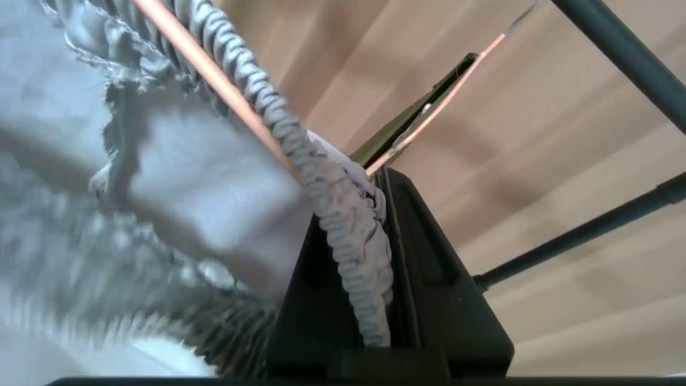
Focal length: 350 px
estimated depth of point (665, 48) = 476 millimetres
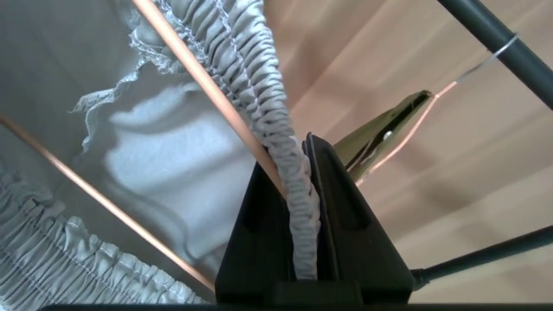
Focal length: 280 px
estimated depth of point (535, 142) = 550 millimetres
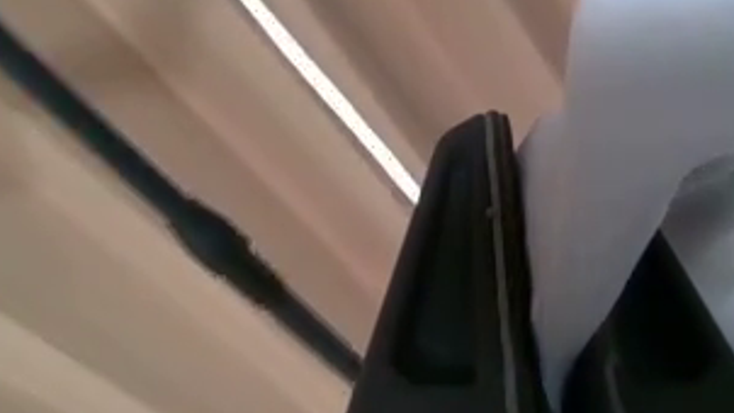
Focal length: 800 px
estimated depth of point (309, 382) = 1111 millimetres
